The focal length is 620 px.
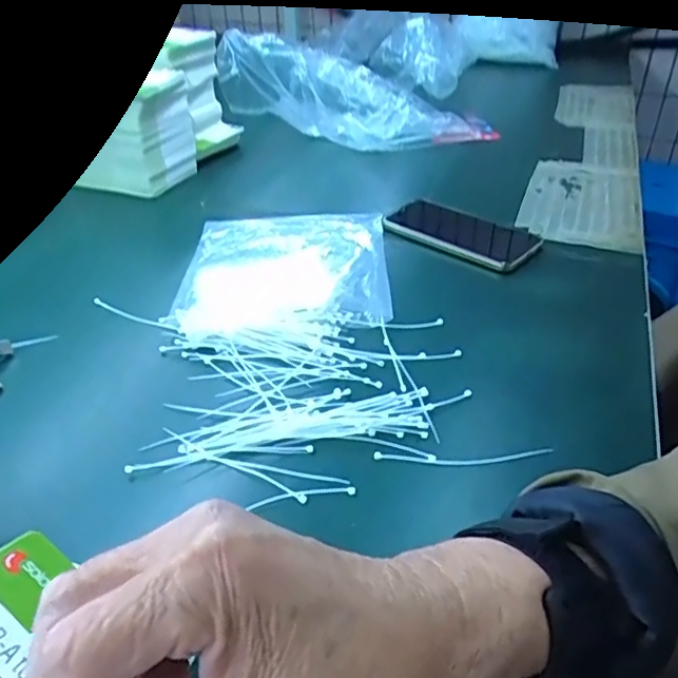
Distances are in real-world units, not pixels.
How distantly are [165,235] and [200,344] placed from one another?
8.40 inches

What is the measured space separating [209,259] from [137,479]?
26.3 cm

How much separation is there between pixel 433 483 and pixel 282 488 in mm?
98

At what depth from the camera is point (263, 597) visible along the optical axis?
0.172 meters

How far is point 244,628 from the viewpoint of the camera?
0.556ft

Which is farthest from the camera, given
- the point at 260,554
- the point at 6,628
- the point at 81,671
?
the point at 6,628

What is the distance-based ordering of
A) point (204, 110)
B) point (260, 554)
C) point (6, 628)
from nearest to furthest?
point (260, 554), point (6, 628), point (204, 110)

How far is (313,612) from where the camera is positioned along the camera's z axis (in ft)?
0.581

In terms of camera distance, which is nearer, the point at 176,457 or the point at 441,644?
the point at 441,644

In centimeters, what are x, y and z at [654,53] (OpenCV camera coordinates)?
(63.2, -57.2, 123.2)

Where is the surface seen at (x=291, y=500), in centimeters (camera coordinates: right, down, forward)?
(-3.0, 10.0, 38.3)

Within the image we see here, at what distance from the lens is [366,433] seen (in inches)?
16.53

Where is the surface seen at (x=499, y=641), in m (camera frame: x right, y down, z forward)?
(0.053, 0.100, 0.204)

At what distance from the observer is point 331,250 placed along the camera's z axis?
62.0cm

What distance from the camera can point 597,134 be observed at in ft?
2.886

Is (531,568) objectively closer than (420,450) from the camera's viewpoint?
Yes

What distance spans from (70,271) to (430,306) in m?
0.347

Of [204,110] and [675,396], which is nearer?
[204,110]

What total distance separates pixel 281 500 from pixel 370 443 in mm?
72

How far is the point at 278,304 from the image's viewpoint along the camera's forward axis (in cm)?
54.0

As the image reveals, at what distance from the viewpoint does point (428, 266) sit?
0.609 m

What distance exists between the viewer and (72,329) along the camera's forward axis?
53.4 centimetres

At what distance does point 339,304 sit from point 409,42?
727mm
